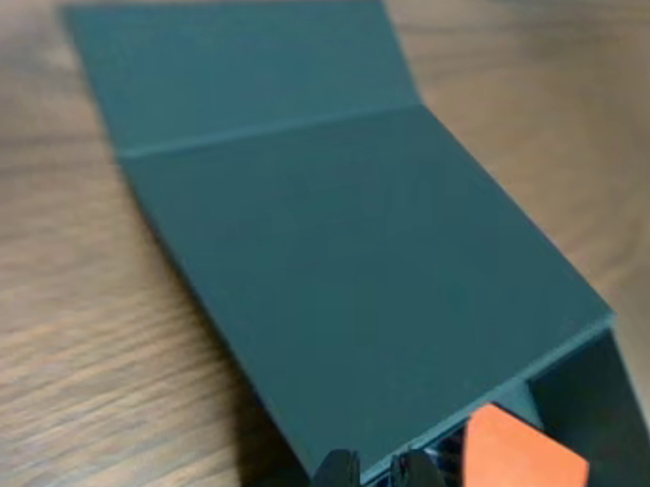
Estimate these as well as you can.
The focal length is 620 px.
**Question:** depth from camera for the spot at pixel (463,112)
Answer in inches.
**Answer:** 17.0

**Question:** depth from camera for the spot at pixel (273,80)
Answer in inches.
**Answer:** 14.0

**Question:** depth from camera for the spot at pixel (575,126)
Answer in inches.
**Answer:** 19.6

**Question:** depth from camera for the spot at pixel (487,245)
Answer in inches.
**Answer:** 13.0

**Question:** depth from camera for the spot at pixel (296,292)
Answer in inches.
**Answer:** 10.8

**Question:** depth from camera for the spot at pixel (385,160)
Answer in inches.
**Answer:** 14.0

